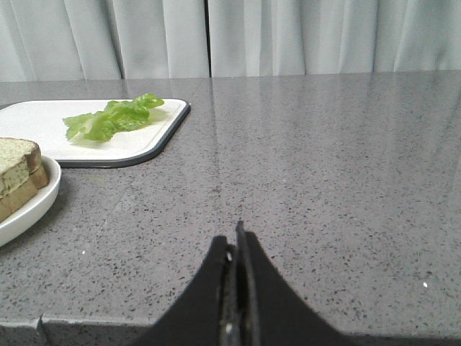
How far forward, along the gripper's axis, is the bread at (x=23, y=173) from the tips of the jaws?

About 18.7 centimetres, forward only.

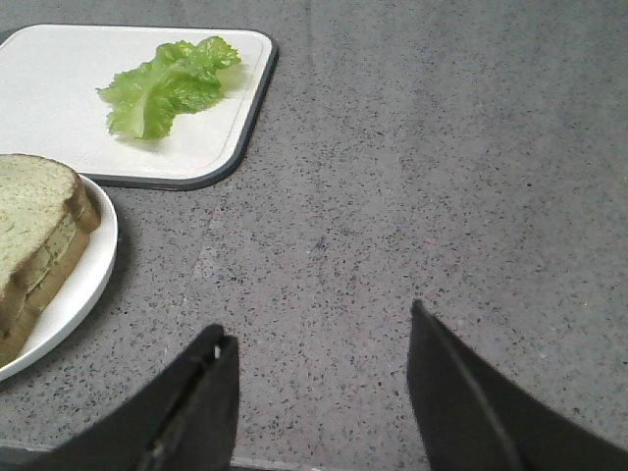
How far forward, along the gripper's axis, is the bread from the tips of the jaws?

About 19.6 centimetres, forward only.

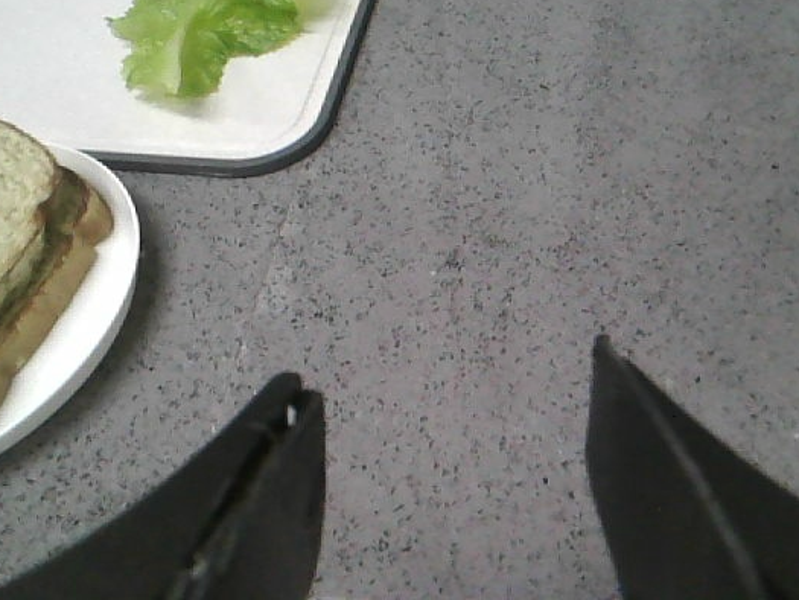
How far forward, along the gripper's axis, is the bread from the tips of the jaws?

About 19.3 centimetres, forward only.

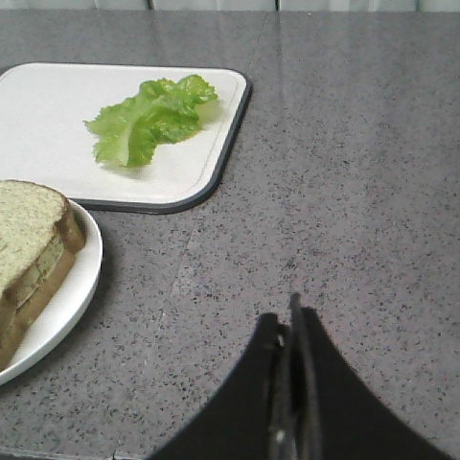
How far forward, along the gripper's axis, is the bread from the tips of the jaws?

About 20.6 centimetres, forward only.

